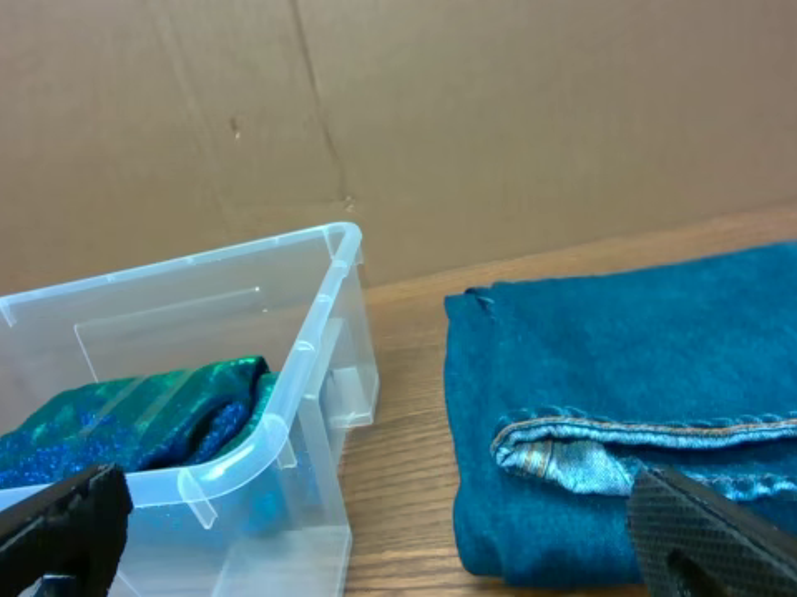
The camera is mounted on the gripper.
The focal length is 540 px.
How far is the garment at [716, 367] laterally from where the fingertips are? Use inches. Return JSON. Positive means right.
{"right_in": 7}
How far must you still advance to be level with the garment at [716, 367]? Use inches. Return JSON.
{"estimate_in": 7}
